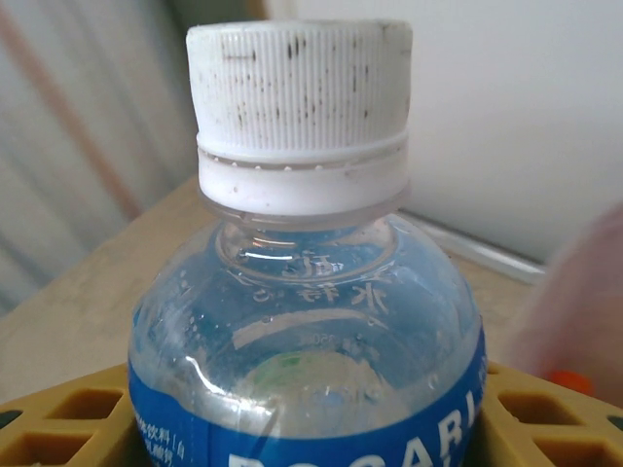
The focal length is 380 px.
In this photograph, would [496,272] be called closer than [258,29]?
No

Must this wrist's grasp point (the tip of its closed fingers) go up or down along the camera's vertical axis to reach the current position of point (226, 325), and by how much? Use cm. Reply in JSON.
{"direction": "up", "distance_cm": 1.9}

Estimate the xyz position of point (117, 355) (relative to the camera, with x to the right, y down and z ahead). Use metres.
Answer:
(-0.298, 0.193, 0.591)

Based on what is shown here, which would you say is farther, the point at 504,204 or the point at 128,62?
the point at 128,62

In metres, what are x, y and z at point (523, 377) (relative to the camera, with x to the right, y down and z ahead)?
(0.043, 0.029, 0.076)

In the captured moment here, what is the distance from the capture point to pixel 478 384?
6.2cm

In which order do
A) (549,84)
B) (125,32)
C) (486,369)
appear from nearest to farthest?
1. (486,369)
2. (549,84)
3. (125,32)

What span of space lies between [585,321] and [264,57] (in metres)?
0.366

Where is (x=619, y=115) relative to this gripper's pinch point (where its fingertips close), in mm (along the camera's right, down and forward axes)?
(347, -164, 332)

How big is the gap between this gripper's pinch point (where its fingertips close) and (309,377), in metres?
0.044

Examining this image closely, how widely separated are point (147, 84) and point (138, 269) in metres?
0.395

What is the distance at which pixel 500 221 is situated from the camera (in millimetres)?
633

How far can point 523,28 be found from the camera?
43.3 centimetres

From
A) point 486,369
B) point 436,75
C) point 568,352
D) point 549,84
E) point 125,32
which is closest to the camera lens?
point 486,369

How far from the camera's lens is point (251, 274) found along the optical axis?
0.212ft

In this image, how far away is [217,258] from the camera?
7.1 centimetres

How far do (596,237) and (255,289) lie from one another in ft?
0.810

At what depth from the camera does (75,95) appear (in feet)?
2.355

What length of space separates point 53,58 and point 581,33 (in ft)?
2.602

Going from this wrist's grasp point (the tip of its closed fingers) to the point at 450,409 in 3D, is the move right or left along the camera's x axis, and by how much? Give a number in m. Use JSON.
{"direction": "right", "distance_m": 0.020}

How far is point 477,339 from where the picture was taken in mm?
66

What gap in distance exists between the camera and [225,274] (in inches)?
2.64

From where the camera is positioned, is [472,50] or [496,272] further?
[496,272]

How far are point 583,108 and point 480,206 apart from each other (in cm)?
22.4

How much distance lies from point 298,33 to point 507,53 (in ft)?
1.693

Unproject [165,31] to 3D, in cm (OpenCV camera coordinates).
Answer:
(-29.2, -40.8, 77.7)

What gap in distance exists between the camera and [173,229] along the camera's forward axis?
77.9 centimetres
